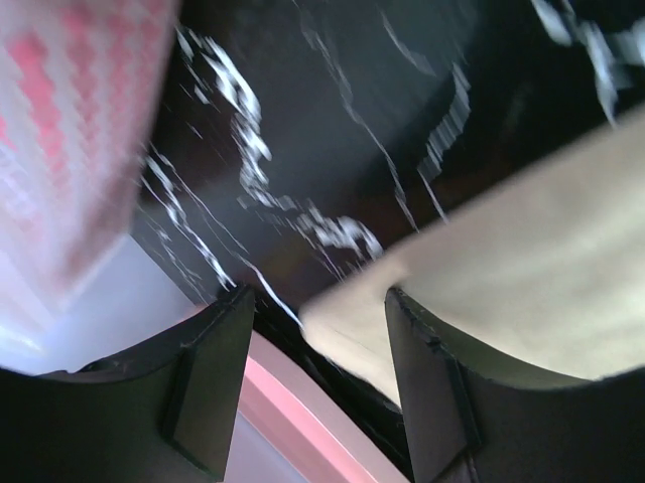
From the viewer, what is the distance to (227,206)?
0.657 ft

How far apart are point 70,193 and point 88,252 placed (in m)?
0.09

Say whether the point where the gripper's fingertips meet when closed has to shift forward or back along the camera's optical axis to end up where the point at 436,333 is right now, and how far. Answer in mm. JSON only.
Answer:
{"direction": "back", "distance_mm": 52}

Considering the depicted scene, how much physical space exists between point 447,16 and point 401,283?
0.304ft

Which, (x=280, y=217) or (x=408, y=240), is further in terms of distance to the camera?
(x=280, y=217)

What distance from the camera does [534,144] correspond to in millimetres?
90

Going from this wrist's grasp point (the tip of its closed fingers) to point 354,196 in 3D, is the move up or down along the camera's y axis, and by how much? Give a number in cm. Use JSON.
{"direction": "up", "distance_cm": 3.6}

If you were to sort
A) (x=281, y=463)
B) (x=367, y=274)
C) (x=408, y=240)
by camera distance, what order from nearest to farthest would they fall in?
(x=408, y=240)
(x=367, y=274)
(x=281, y=463)

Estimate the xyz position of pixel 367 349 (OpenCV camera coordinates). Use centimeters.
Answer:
(2.2, 5.3, 20.0)

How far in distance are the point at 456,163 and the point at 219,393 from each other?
0.09 m

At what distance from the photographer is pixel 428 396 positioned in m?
0.09

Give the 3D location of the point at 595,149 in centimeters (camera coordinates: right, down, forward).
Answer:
(5.8, -2.0, 8.3)

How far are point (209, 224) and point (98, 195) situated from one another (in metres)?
0.06

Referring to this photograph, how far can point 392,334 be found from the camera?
0.14 meters

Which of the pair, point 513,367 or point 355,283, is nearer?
point 513,367

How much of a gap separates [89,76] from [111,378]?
0.09 m

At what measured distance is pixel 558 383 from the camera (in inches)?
2.40

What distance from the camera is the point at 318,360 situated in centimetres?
25.3

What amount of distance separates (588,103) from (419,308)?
66 millimetres

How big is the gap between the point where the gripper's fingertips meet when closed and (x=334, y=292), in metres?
0.04

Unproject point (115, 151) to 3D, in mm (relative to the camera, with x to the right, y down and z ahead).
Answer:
(-89, -40, 166)

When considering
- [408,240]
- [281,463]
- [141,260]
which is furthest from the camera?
[281,463]

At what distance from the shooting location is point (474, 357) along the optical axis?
0.08 metres

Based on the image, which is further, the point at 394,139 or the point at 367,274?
the point at 367,274

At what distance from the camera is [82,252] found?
0.719 feet

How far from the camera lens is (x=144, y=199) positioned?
0.27m

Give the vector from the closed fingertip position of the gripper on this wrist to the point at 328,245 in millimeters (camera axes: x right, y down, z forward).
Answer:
(4, -19, 17)
